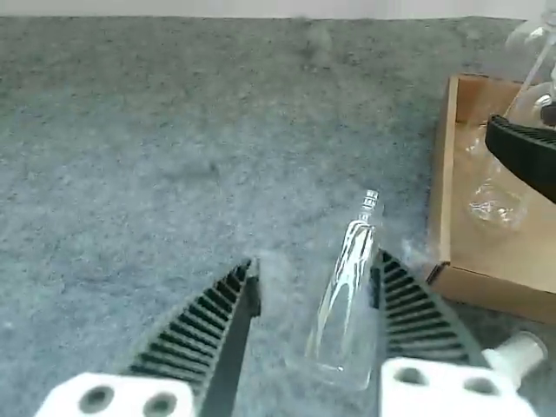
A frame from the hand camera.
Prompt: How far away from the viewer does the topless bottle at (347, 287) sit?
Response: About 9.3 inches.

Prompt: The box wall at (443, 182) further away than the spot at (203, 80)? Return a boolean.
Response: False

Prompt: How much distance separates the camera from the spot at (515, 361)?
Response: Estimated at 7.7 inches.

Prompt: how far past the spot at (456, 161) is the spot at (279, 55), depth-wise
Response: Just about 3.0 inches.

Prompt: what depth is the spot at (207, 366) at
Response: 3.4 inches, roughly.

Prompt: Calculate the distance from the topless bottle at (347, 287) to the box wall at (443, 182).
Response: Around 3.3 inches.

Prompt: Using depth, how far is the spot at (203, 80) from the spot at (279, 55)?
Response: It's about 2.9 inches.

